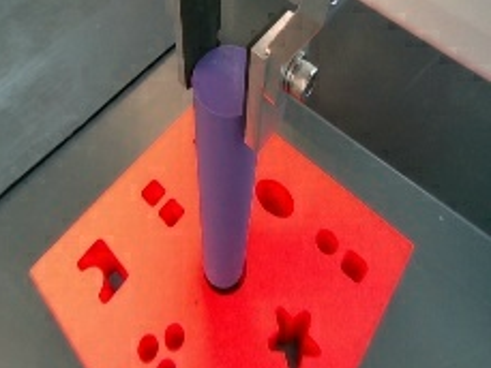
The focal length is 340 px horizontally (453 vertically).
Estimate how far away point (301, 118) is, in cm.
41.1
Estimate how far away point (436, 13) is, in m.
0.06
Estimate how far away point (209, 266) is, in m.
0.24
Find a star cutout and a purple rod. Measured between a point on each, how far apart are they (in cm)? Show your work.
Star cutout: pixel (292, 336), depth ≈ 26.8 cm
Purple rod: pixel (226, 161), depth ≈ 15.8 cm
Offset across the image ≈ 12.0 cm
Depth offset = 26.8 - 15.8 = 11.0 cm
Total distance = sqrt(offset across the image^2 + depth offset^2) = sqrt(12.0^2 + 11.0^2) = 16.3 cm
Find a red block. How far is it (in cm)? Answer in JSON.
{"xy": [172, 356], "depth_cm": 24.0}
